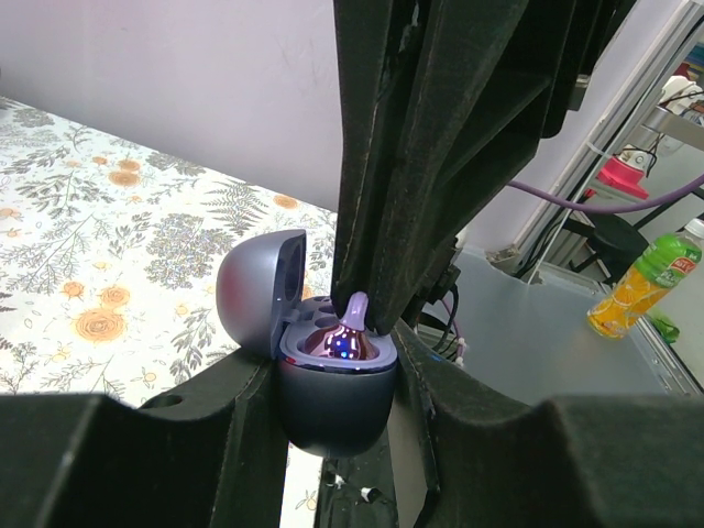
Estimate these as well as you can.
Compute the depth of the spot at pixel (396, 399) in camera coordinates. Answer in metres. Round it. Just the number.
0.11
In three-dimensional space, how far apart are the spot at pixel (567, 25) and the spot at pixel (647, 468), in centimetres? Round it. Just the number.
11
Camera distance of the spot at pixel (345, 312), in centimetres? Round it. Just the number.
10
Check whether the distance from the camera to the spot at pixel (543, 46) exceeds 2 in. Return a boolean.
true
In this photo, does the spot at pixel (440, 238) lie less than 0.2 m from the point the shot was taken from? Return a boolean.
true
